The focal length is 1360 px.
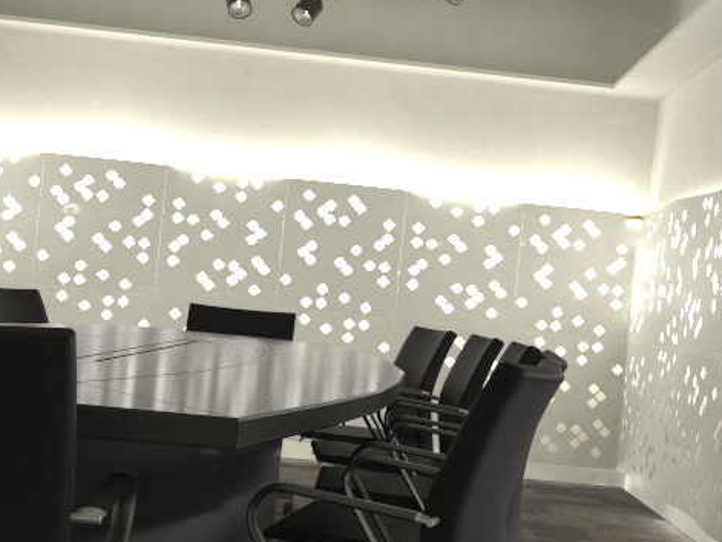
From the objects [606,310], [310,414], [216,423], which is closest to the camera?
[216,423]

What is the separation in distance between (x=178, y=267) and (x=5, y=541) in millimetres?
5349

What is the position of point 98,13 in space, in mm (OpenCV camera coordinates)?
(-1310, -1300, 7039)

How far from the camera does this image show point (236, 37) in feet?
23.1

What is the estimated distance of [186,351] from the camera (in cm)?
340

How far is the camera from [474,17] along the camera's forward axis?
7.02 meters

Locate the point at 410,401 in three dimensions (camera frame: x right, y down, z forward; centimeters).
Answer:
(14, 37, 379)

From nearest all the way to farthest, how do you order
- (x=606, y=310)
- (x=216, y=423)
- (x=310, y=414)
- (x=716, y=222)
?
(x=216, y=423)
(x=310, y=414)
(x=716, y=222)
(x=606, y=310)

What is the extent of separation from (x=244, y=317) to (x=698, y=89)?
2343mm

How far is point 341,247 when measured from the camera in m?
6.85

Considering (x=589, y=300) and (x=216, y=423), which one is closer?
(x=216, y=423)

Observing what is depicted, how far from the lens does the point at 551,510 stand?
5.85 meters

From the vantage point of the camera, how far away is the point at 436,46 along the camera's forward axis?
702 centimetres

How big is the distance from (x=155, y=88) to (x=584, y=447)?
9.30 ft

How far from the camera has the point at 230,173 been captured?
6.89 meters

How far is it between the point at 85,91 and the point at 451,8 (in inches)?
74.8

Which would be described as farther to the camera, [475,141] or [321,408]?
[475,141]

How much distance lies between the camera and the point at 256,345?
4.26 metres

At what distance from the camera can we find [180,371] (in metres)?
2.57

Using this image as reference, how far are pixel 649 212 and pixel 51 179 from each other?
3.01 metres

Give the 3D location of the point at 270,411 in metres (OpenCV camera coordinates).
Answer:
(-0.12, 0.19, 1.86)

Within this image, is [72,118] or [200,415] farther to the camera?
[72,118]

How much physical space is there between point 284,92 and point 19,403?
5.61m
